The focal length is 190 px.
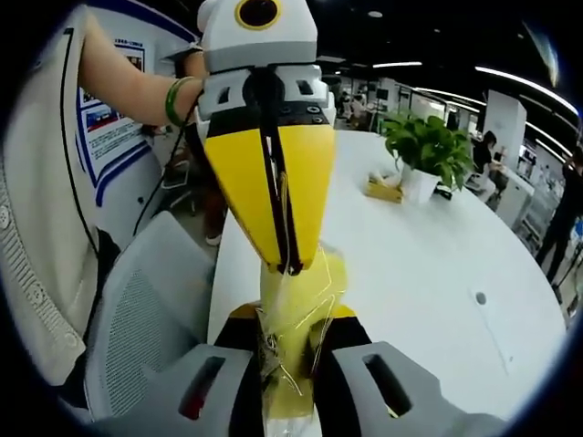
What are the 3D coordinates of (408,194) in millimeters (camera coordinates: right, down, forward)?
(418, -83, 596)

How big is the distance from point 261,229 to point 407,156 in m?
0.666

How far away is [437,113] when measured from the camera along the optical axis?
12.679 feet

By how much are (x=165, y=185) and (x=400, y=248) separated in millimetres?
2011

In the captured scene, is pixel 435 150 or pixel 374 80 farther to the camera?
pixel 374 80

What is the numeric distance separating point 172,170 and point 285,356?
2141 millimetres

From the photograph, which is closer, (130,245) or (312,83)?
(312,83)

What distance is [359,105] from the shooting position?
445.7 cm

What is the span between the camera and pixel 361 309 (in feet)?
1.012

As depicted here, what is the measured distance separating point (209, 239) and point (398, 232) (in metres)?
1.511

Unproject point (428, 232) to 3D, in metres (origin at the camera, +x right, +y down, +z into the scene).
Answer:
(0.412, 0.043, 0.474)

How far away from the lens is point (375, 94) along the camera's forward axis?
437.7cm

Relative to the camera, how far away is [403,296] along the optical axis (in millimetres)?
319

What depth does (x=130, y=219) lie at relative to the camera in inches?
55.85

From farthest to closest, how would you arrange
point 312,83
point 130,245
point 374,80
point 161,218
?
1. point 374,80
2. point 161,218
3. point 130,245
4. point 312,83

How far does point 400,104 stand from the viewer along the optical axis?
4.286 metres

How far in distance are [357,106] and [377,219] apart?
5293 mm

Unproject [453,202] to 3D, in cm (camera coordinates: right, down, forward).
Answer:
(71.1, -6.8, 62.0)

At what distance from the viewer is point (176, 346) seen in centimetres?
21.8

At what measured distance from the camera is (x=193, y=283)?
0.320 meters

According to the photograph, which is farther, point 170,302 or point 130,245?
point 170,302

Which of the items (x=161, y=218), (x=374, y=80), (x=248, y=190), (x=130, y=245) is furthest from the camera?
(x=374, y=80)

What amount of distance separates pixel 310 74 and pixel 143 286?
13.18 inches
